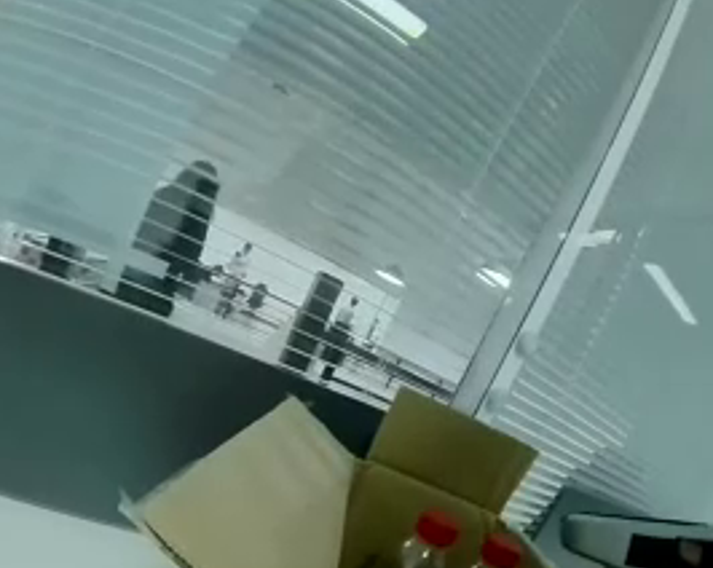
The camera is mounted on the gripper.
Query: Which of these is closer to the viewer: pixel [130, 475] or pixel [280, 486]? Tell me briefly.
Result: Pixel [280, 486], by the look of it.
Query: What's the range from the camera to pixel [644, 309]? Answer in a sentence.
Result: Pixel [644, 309] sits about 672 millimeters away.
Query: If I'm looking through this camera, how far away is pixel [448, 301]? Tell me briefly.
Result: Somewhere near 571 millimeters.
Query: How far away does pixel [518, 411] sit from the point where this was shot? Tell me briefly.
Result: Around 586 millimeters.
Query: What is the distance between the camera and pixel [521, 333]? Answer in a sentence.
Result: I'd estimate 563 millimeters.
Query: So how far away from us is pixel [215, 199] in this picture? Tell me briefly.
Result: About 483 millimeters from the camera.
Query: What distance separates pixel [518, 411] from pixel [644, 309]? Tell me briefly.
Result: Best guess: 342 millimeters.
